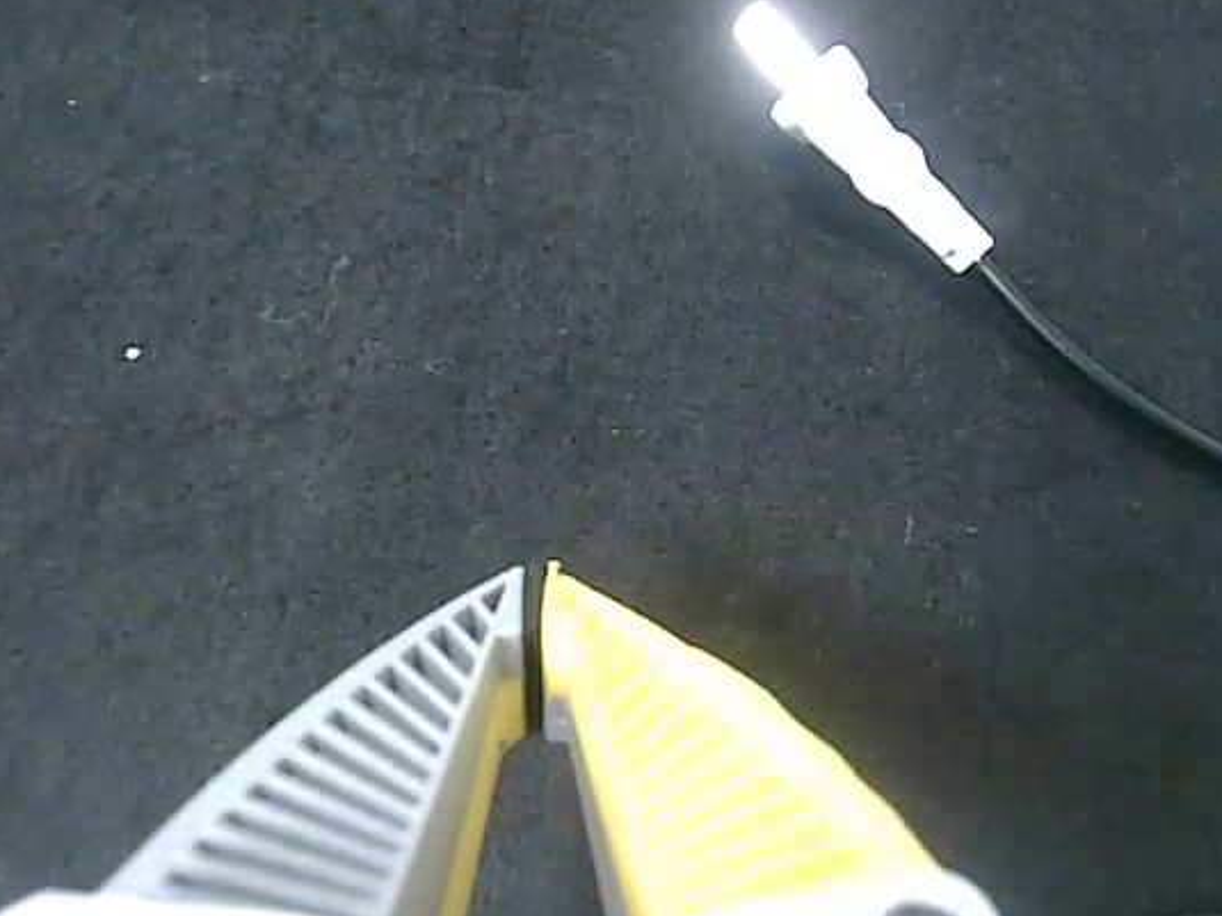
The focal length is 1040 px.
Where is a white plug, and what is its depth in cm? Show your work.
Position in the image: (823, 106)
Edge pixels: (741, 14), (981, 255)
Size in the image = sqrt((981 - 741)**2 + (255 - 14)**2) = 340 px
Physical size ~ 5.2 cm
Distance from the camera = focal length * physical size / size in the image = 1040 * 5.2 / 340 = 15.9 cm
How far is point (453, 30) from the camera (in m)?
0.185
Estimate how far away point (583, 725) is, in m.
0.106
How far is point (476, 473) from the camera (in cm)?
16.0
